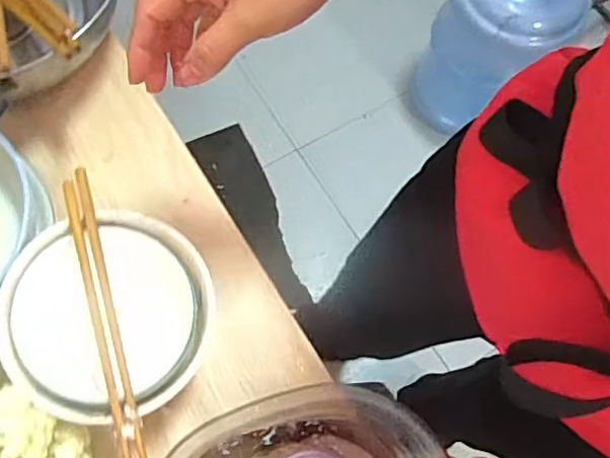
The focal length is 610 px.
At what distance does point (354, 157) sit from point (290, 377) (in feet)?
3.160

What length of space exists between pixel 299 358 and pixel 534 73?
27.8cm

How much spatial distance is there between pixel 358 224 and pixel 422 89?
1.136 feet

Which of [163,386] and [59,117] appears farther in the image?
[59,117]

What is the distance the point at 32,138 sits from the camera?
545 millimetres

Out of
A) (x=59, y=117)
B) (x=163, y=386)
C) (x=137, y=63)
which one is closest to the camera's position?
(x=137, y=63)

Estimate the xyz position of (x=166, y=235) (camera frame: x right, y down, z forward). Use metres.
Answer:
(-0.105, 0.006, 0.452)

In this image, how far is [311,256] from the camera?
1324 mm

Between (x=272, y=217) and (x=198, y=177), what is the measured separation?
77.9 cm

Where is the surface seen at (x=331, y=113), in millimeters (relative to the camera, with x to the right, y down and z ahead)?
(55, -255, 1403)

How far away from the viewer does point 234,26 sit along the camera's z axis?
0.315 m

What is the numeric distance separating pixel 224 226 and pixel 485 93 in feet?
3.093

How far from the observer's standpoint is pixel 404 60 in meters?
1.396

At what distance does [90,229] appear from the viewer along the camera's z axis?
444 millimetres

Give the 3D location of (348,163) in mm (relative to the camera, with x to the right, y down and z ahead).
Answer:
(92, -145, 1415)

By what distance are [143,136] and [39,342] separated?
21.7cm

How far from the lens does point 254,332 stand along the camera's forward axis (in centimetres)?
52.1

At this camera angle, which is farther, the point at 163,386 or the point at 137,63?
the point at 163,386

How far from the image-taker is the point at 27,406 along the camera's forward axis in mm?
396

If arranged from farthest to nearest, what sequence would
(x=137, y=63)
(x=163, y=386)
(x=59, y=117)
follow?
(x=59, y=117), (x=163, y=386), (x=137, y=63)

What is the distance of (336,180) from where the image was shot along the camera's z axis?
1.405 metres

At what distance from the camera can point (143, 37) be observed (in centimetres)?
33.0
